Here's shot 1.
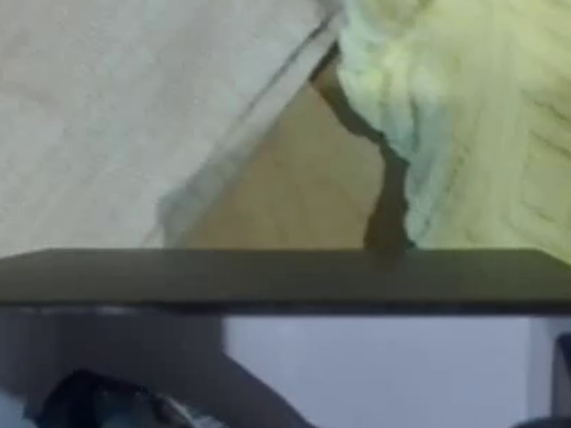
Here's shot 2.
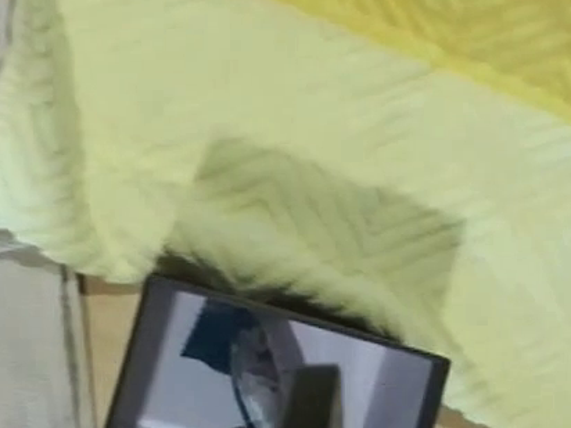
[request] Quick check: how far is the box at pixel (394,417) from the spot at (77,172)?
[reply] 18.2cm.
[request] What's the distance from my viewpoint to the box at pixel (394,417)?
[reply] 46.3cm.
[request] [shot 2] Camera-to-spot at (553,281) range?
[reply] 50.1cm.
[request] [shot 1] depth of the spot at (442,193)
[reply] 30.7cm.
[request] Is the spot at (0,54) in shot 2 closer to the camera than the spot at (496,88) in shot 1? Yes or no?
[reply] No.
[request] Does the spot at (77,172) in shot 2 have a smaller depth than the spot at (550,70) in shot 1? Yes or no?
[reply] No.
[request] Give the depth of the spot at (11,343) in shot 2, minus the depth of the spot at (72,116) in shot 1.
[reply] 18.1cm.
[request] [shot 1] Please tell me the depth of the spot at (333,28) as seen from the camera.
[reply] 30.2cm.
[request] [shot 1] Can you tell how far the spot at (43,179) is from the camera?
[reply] 29.9cm.
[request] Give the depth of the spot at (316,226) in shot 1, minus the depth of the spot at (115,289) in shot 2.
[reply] -17.6cm.
